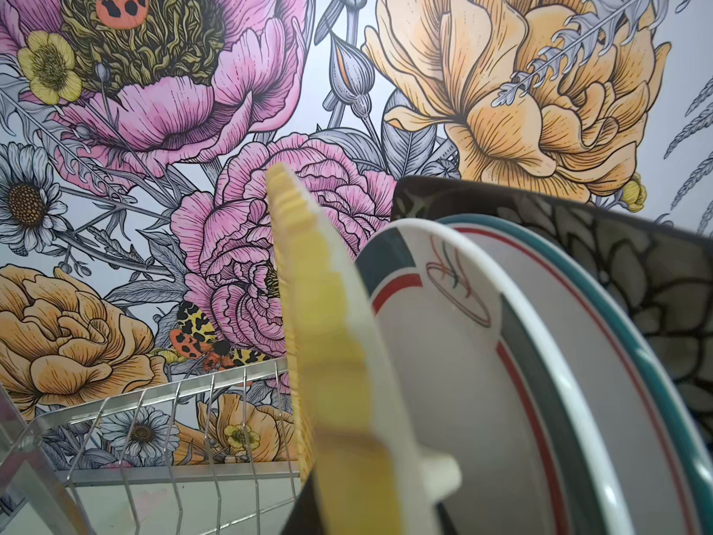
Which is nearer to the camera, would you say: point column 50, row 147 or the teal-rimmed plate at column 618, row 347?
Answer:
That would be the teal-rimmed plate at column 618, row 347.
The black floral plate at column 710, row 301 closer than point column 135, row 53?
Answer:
Yes
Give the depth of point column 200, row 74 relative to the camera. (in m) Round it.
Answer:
Depth: 0.33m.
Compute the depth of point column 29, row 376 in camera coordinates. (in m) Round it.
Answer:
About 0.47m from the camera.
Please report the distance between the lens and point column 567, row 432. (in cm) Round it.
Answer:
Approximately 6cm.
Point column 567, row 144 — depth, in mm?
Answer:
About 357mm.
